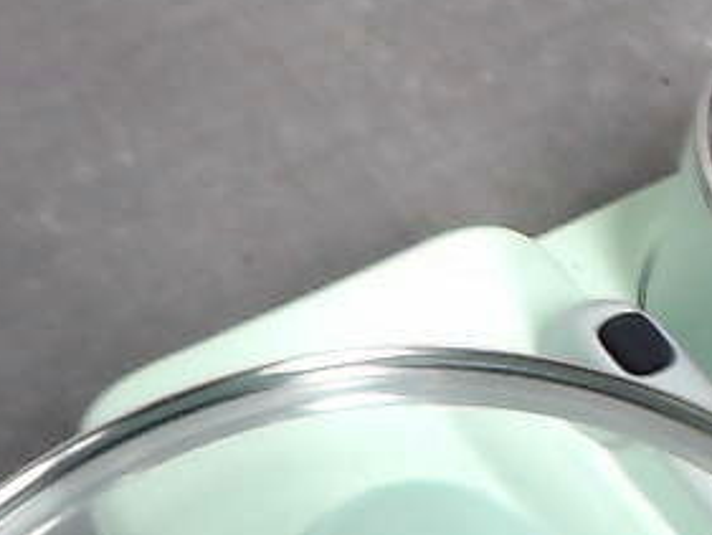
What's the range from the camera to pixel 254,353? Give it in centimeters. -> 35.1 centimeters
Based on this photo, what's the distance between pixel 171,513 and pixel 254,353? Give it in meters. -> 0.174 meters
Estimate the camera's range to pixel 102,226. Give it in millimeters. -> 502 millimeters
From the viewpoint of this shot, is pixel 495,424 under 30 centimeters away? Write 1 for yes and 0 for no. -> 1
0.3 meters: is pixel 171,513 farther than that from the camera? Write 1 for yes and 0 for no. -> 0
